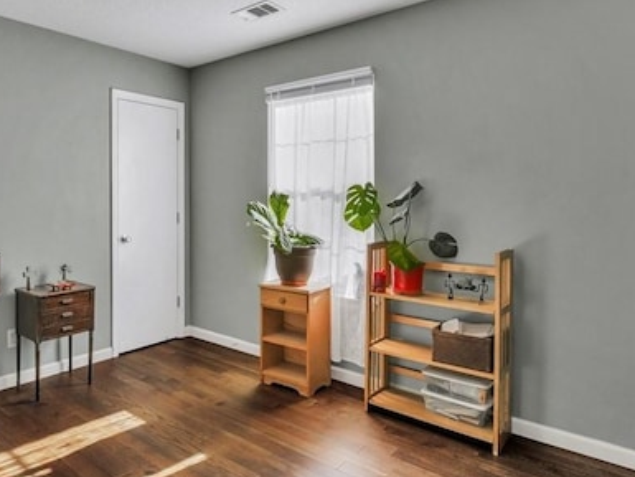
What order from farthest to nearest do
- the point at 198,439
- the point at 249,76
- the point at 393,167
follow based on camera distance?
the point at 249,76 > the point at 393,167 > the point at 198,439

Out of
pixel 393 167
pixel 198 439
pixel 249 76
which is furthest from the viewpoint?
pixel 249 76

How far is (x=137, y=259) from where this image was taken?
13.3ft

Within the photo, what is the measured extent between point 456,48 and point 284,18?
117cm

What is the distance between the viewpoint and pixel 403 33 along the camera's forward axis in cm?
324

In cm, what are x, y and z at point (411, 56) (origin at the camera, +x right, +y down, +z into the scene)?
(61, -121, 323)

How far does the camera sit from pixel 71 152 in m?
3.45

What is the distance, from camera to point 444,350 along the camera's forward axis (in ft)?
9.52

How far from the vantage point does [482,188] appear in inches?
120

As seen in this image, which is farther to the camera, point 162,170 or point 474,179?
point 162,170

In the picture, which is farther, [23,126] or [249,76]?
[249,76]

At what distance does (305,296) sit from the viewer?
11.0ft

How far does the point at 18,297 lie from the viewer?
3147mm

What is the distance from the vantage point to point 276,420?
3.02 meters

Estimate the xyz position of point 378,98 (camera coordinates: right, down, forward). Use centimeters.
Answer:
(41, -99, 337)

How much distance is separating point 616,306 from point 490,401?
806 millimetres

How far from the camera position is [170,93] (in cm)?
425

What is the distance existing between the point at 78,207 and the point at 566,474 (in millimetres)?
3496

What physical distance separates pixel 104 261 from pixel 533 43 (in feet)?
11.1

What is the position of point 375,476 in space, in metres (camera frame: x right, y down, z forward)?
(0.26, 1.15, 2.49)

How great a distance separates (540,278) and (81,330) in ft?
9.69

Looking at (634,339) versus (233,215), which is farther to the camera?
(233,215)

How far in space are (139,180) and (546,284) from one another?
3.12 meters
